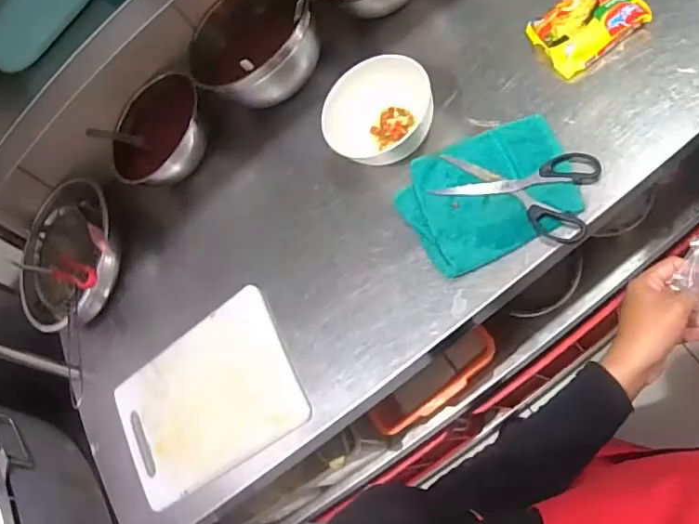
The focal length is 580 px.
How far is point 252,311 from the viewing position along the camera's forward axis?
0.76 metres

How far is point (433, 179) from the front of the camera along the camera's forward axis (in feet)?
2.22

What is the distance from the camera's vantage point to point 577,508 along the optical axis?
0.825ft

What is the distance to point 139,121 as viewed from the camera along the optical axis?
88.0 cm

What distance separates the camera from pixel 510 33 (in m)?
0.72

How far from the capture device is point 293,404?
2.282 feet

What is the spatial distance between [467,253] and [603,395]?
26.0cm

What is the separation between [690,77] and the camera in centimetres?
57.3

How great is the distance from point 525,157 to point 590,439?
0.35 meters

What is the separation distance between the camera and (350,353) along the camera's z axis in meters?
0.68

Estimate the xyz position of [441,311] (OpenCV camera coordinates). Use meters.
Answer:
(0.102, 0.056, 0.644)

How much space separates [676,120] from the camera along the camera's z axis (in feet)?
1.85

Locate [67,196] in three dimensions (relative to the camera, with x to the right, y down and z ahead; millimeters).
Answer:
(-495, -87, 898)

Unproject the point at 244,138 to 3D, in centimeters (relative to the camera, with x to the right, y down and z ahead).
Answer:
(-17.1, -18.3, 87.9)
